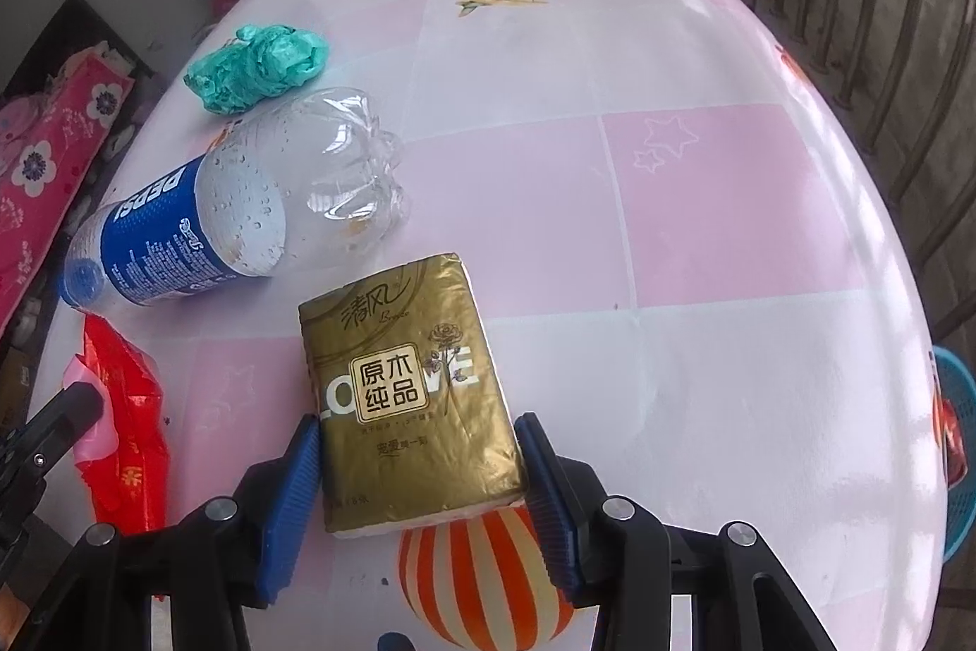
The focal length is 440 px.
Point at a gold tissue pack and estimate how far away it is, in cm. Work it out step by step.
Position in the image: (413, 386)
Endpoints: (322, 423), (494, 373)
Apparent size = √((494 - 322)² + (423 - 373)²) = 179 px
Real size ≈ 4.8 cm
Distance from the camera = focal length × real size / apparent size = 440 × 4.8 / 179 = 11.8 cm
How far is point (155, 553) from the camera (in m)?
0.06
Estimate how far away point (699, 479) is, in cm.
10.8
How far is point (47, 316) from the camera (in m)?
1.65
